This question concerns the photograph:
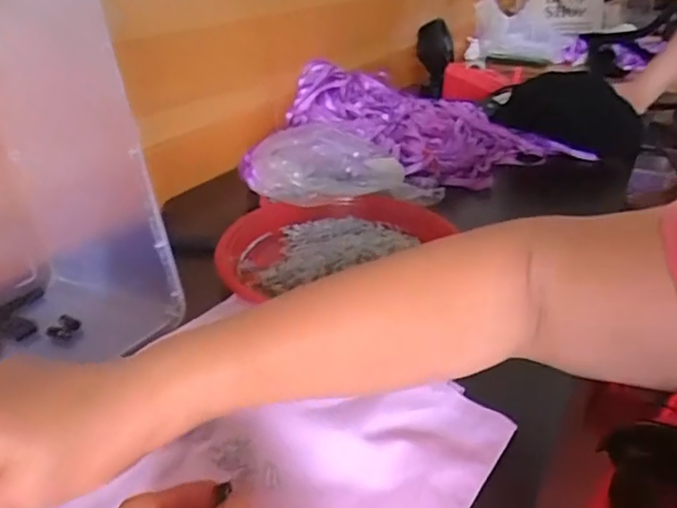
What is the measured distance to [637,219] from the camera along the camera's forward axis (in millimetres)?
310

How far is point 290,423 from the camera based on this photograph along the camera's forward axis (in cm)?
37.1

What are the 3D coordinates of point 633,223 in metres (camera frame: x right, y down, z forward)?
(0.162, -0.017, 0.311)

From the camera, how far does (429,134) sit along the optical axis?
789mm

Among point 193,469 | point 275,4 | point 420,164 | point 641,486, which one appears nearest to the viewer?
point 193,469

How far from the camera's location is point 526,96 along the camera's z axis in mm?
979

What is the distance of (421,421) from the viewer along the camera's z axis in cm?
38.0

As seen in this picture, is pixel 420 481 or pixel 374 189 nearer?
pixel 420 481

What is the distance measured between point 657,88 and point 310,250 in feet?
2.843

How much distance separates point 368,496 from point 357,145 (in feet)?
1.505

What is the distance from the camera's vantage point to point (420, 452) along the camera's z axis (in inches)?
13.98

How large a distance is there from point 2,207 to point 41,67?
0.480ft

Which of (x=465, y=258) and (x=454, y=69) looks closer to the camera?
(x=465, y=258)

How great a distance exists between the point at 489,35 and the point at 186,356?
1.595 meters

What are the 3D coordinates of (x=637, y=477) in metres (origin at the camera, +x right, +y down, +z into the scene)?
(0.336, 0.250, 0.637)

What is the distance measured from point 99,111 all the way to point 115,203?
8.0 centimetres

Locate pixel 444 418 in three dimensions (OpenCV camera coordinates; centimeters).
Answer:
(7.1, 11.1, 38.5)

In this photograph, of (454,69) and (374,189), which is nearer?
(374,189)

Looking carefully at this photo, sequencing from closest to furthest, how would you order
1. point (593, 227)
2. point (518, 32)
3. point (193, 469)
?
point (593, 227) < point (193, 469) < point (518, 32)

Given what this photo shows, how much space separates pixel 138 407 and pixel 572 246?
0.805ft

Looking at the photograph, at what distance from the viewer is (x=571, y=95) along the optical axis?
3.268ft

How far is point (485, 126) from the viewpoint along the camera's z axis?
2.906 feet

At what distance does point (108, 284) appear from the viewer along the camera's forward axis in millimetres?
503
